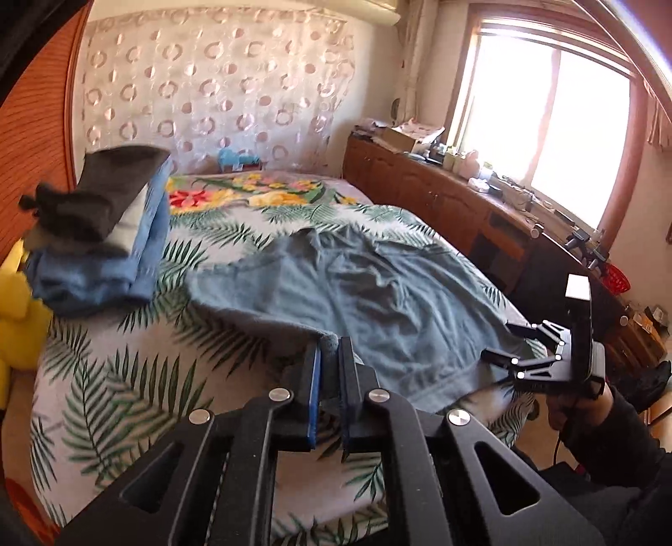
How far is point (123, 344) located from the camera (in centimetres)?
18.8

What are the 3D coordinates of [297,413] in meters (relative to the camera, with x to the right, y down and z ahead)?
(-0.010, 0.040, 0.072)

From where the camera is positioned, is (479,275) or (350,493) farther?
(479,275)

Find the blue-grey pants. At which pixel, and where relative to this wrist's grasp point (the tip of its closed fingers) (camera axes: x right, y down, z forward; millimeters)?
[378, 294], offset (58, -20, 172)

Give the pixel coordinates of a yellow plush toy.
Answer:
(17, 319)

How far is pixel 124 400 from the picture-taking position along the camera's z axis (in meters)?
0.149

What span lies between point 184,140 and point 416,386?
2.111 m

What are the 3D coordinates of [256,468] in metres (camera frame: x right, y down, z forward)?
(-0.017, 0.043, 0.047)

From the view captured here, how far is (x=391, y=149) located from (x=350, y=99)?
0.669 meters

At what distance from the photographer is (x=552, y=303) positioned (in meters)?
0.594

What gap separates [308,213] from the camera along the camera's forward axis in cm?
46.7

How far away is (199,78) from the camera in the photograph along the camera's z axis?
1257mm

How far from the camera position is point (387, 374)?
0.227m

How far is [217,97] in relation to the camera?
1428 mm

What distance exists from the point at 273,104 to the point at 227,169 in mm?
647

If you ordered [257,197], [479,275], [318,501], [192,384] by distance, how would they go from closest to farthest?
[318,501] < [192,384] < [479,275] < [257,197]

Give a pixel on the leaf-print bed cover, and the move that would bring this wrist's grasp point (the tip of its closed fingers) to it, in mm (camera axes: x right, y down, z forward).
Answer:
(126, 378), offset (-179, 50, 35)

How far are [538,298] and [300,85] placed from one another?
2.087m

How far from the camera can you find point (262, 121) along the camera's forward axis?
1.715m

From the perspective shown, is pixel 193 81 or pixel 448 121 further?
pixel 448 121
